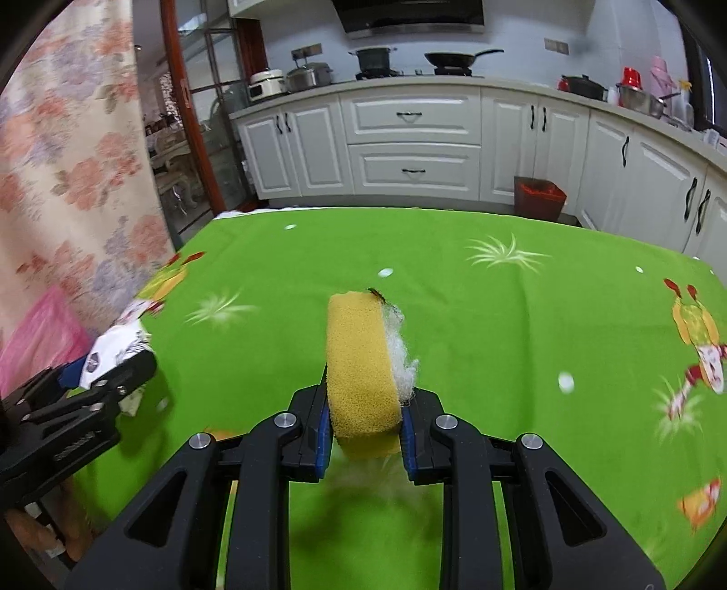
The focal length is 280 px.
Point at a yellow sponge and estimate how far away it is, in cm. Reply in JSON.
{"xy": [364, 406], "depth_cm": 8.7}
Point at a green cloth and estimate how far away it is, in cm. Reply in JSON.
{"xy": [493, 335], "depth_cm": 16.7}
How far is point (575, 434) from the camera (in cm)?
10.7
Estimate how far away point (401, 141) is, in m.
1.320
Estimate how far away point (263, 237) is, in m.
0.310
